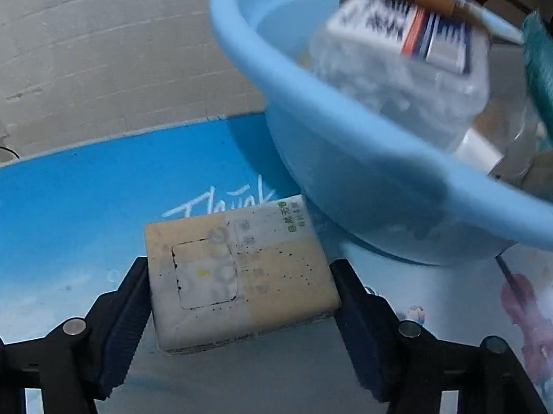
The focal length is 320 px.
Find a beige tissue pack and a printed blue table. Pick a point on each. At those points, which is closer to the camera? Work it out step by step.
Beige tissue pack: pixel (240, 272), depth ≈ 10.2 cm
Printed blue table: pixel (28, 207), depth ≈ 17.0 cm
Depths: 10.2 < 17.0
Answer: beige tissue pack
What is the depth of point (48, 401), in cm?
4.5
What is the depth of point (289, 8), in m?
0.194
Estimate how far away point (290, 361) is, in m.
0.121
